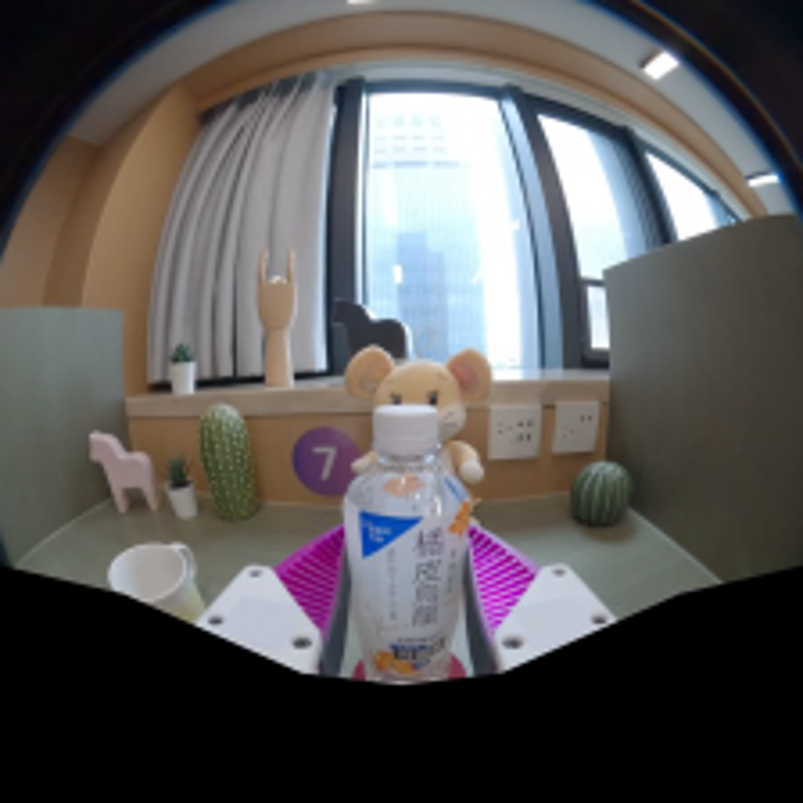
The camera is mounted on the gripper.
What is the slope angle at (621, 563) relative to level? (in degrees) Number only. 0
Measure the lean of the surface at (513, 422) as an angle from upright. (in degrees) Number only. 3
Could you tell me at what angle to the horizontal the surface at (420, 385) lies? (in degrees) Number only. 59
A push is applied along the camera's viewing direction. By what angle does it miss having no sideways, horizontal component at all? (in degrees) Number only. 82
